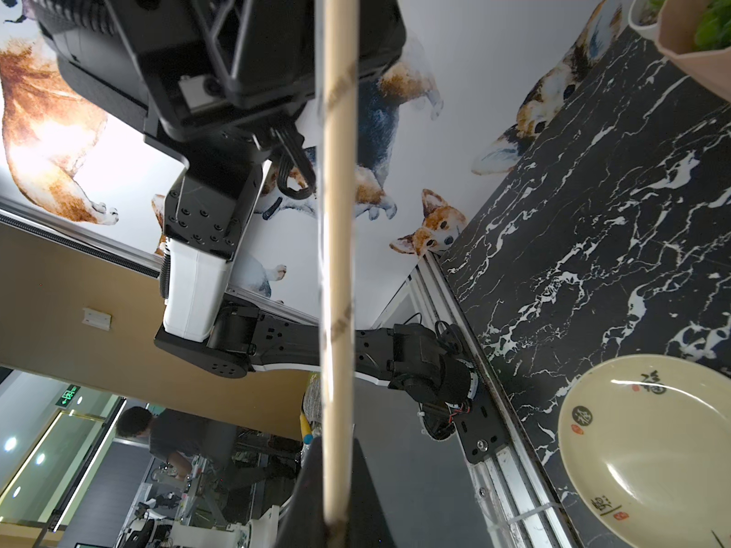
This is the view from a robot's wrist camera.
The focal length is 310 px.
The offset in depth of the spot at pixel (122, 128) relative to the spot at pixel (675, 368) is twenty-one centimetres.
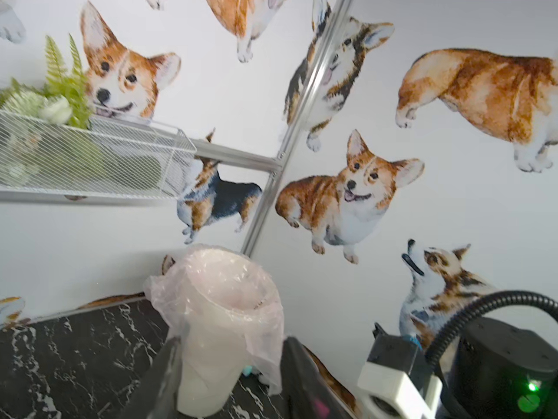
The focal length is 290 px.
The offset in depth of the spot at pixel (492, 213) relative to the spot at pixel (516, 397) is forty-two centimetres.
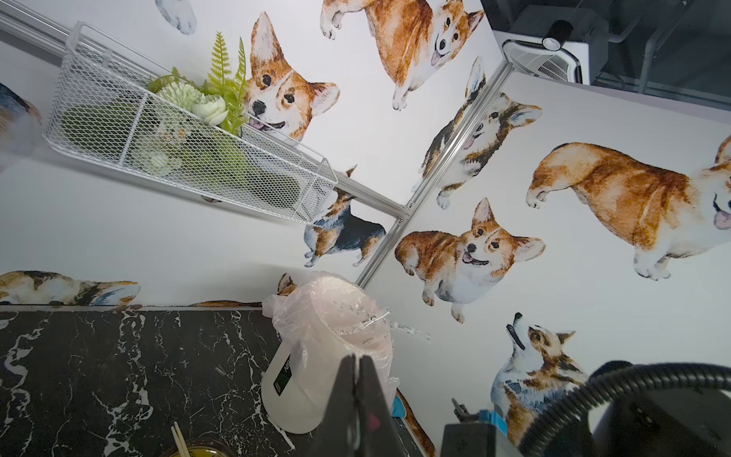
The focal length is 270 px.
The offset in depth of the spot at pixel (657, 127) relative to the spot at pixel (70, 359) is eighteen centimetres.
